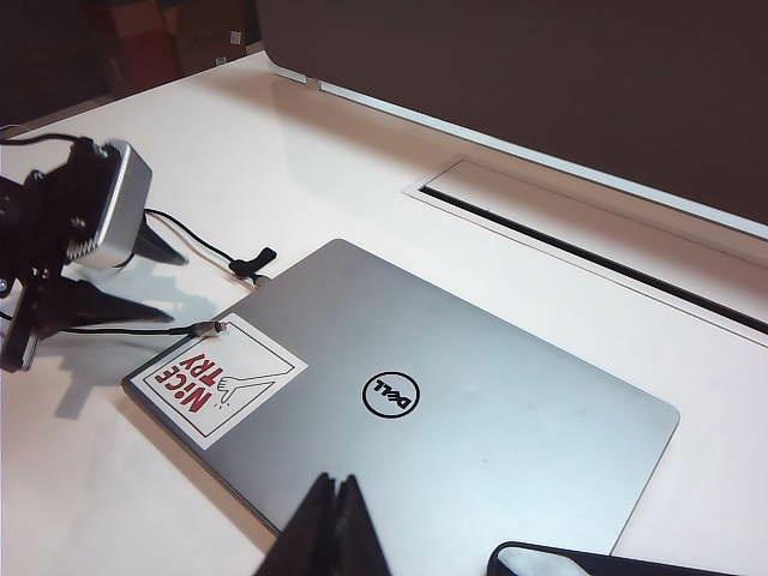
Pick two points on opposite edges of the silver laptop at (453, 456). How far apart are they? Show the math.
Real size ≈ 30.4 cm
Edges: (217, 338), (616, 538)
Apparent size = √((616 - 217)² + (538 - 338)²) = 446 px
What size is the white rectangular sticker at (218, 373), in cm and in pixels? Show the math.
Real size ≈ 9.1 cm
Edges: (167, 415), (266, 335)
Apparent size = √((266 - 167)² + (415 - 335)²) = 127 px
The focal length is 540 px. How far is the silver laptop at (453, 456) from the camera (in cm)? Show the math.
Depth = focal length × real size / apparent size = 540 × 30.4 / 446 = 36.8 cm
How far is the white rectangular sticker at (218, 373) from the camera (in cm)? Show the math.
Depth = focal length × real size / apparent size = 540 × 9.1 / 127 = 38.7 cm
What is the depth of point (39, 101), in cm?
250.0
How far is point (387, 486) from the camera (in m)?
0.33
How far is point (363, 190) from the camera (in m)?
0.63
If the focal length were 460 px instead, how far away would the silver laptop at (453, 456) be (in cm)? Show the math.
Depth = focal length × real size / apparent size = 460 × 30.4 / 446 = 31.4 cm
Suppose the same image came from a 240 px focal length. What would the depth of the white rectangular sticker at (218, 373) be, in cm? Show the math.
Depth = focal length × real size / apparent size = 240 × 9.1 / 127 = 17.2 cm
